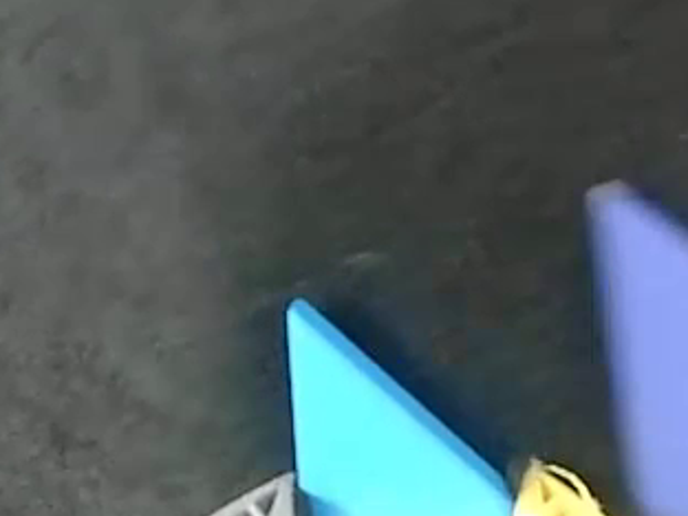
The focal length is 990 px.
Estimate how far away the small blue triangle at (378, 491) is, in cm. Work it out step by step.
Physical size: about 2.5 cm
Edges: (298, 498), (504, 481)
Size in the image = sqrt((504 - 298)^2 + (498 - 481)^2) = 207 px
Distance from the camera = focal length * physical size / size in the image = 990 * 2.5 / 207 = 12.0 cm
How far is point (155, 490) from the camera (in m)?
0.133
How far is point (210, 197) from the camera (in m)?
0.118
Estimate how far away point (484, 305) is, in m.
0.120
